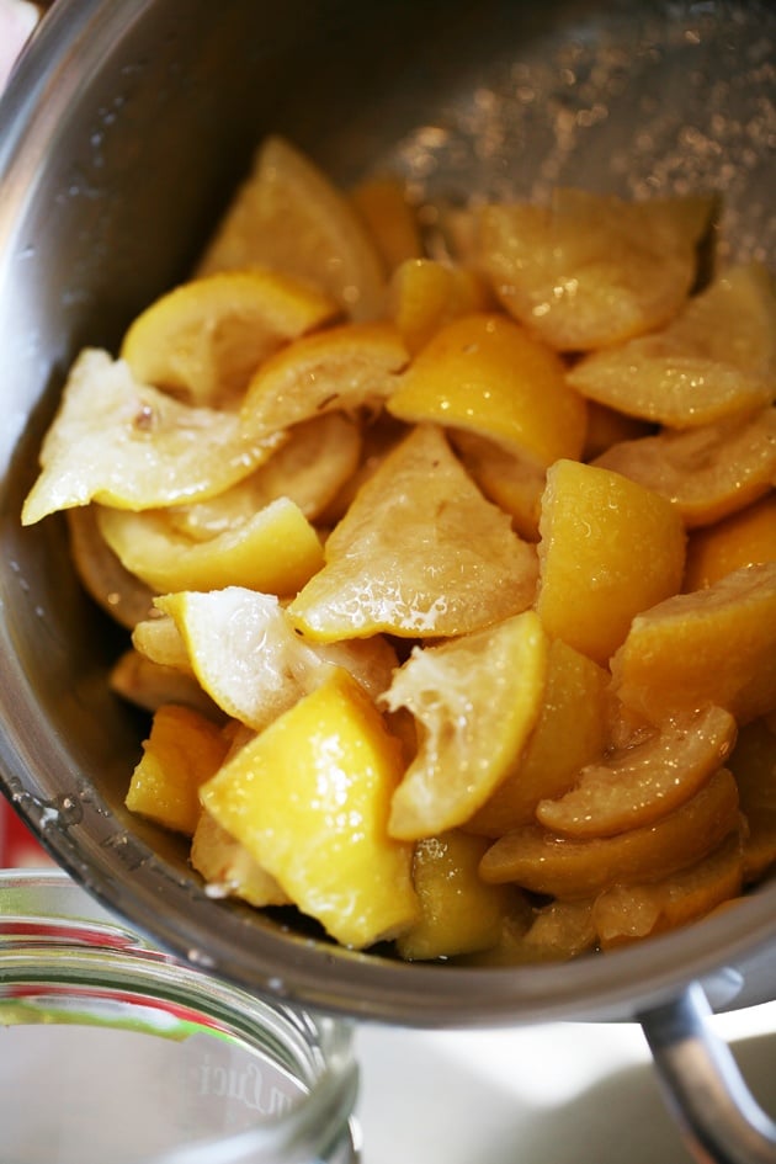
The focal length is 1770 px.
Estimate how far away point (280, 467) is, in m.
0.371
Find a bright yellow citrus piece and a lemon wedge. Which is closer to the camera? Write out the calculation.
Bright yellow citrus piece: pixel (324, 812), depth ≈ 29.8 cm
Lemon wedge: pixel (136, 445), depth ≈ 35.9 cm
Depths: 29.8 < 35.9
Closer to the camera: bright yellow citrus piece
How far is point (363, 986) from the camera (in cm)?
28.4
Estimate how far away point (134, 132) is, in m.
0.378
